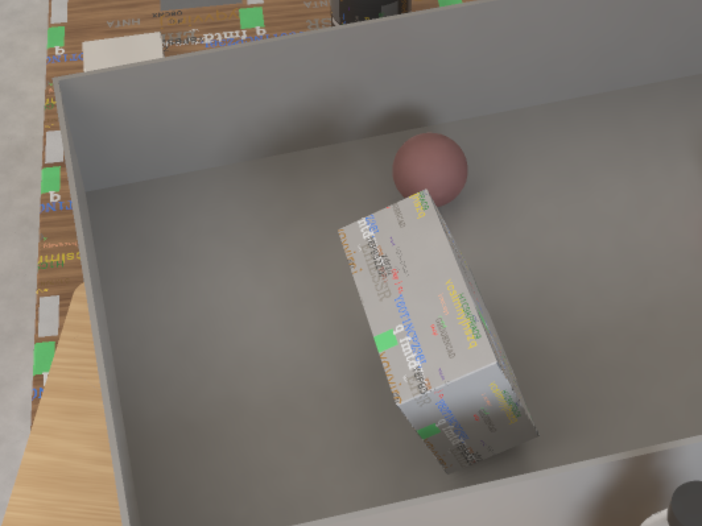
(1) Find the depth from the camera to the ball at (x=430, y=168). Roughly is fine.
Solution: 97 centimetres
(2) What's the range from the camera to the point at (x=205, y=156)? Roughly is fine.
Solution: 103 centimetres
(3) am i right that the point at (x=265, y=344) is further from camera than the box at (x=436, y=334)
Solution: yes
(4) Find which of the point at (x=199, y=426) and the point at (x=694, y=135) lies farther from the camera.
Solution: the point at (x=694, y=135)
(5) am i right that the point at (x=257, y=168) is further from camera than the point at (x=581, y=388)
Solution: yes
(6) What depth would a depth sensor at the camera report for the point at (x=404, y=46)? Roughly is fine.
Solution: 100 centimetres
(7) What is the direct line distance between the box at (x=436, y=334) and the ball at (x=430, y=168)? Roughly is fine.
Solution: 20 centimetres
